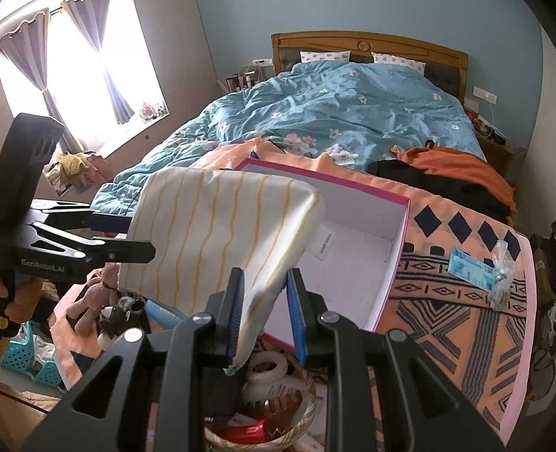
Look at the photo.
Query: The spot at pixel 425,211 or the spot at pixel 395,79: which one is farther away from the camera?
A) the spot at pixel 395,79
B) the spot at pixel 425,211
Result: A) the spot at pixel 395,79
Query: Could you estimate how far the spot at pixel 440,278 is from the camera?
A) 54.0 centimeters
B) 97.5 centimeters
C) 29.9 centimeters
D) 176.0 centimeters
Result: C) 29.9 centimeters
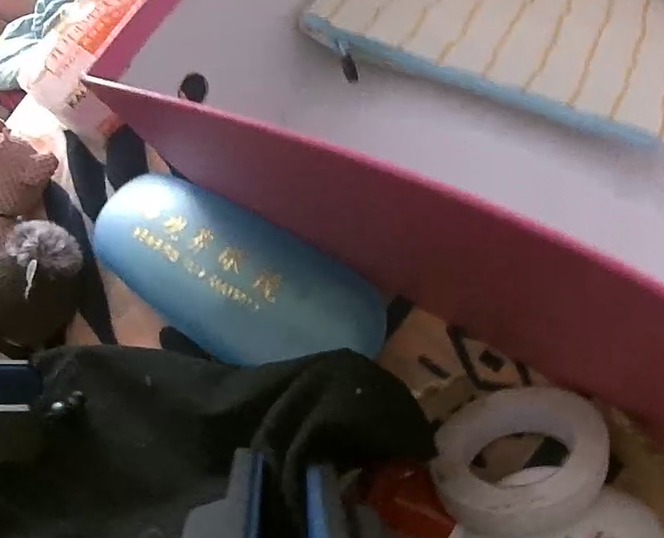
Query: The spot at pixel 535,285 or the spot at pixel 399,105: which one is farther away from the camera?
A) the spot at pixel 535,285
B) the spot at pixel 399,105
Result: B) the spot at pixel 399,105
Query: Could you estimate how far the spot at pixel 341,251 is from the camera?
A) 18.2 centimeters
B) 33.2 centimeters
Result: A) 18.2 centimeters
